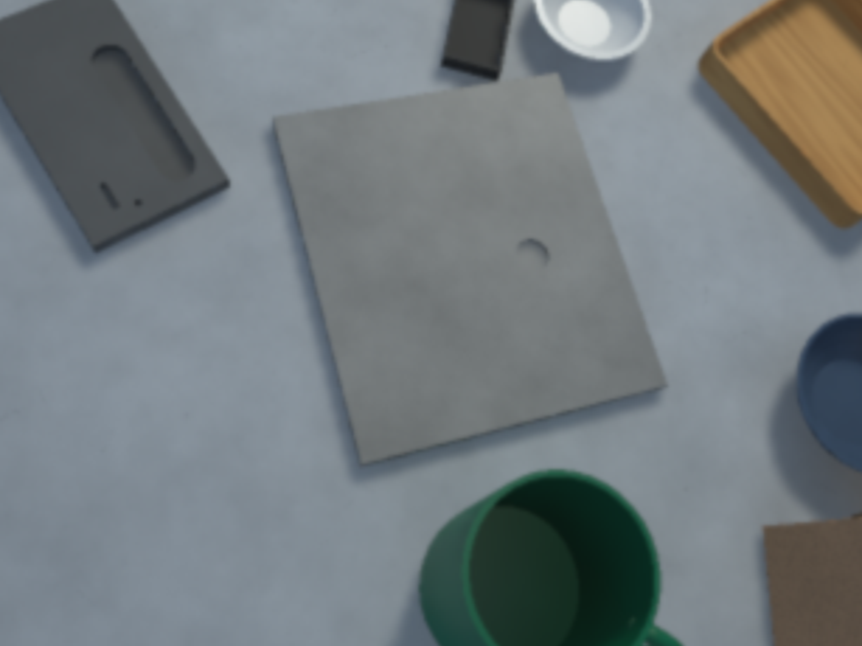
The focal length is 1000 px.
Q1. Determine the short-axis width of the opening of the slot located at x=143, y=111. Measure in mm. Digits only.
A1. 22

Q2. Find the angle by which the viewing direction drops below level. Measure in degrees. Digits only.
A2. 70

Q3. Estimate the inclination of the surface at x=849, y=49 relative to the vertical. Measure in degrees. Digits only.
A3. 90

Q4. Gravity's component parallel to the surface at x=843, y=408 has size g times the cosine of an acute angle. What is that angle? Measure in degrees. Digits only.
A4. 90

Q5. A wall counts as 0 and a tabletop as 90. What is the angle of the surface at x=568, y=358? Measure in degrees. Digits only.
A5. 90

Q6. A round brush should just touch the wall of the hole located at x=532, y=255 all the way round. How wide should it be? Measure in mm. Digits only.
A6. 21

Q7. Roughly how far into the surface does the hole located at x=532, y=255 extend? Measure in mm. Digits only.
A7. 4

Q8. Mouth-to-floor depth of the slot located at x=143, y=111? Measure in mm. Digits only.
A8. 7

